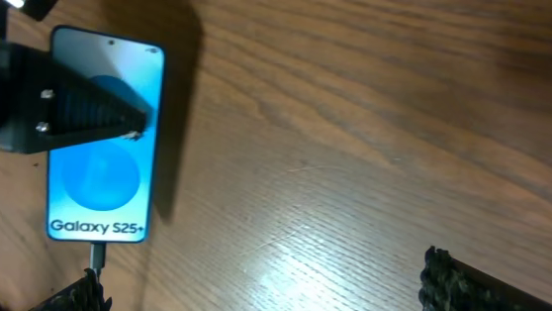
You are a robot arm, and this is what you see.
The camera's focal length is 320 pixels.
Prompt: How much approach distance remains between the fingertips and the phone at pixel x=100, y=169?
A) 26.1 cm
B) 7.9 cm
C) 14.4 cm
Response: C)

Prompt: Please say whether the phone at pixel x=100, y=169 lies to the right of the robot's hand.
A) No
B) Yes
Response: A)

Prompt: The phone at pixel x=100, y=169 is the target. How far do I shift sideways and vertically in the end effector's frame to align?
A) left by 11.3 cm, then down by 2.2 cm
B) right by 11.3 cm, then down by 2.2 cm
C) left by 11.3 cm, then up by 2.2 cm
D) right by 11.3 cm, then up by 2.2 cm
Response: A)

